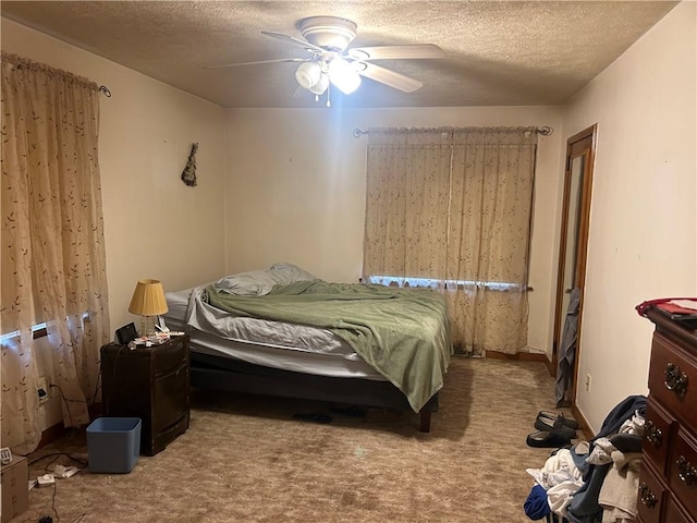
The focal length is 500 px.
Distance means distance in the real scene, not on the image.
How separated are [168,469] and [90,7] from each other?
2.38 m

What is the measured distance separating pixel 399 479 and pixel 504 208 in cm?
281

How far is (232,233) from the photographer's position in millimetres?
5270

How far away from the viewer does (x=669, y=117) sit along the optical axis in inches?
86.1

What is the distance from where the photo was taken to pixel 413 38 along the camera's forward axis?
265 centimetres

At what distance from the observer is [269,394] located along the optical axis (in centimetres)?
334

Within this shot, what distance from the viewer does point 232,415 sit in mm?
3416

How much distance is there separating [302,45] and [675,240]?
1.89 m

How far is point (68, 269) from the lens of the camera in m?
2.96

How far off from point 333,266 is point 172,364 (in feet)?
7.79

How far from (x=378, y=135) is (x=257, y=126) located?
4.16 ft

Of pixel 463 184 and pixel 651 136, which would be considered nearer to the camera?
pixel 651 136

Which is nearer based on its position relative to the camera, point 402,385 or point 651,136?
point 651,136

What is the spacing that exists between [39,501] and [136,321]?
1.52 meters

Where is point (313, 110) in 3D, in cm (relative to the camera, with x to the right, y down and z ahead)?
(-35, -150, 493)

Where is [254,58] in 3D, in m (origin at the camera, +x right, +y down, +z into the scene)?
(-0.59, -1.27, 3.09)

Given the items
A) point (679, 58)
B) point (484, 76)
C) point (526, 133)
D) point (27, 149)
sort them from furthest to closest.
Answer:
1. point (526, 133)
2. point (484, 76)
3. point (27, 149)
4. point (679, 58)

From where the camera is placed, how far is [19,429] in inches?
103

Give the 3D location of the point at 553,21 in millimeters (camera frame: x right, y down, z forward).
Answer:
(968, -1133, 2336)

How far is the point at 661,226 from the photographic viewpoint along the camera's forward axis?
221cm

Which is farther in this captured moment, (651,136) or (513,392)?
(513,392)

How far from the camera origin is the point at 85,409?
3051mm

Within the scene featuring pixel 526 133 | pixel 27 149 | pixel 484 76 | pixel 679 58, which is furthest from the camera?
pixel 526 133
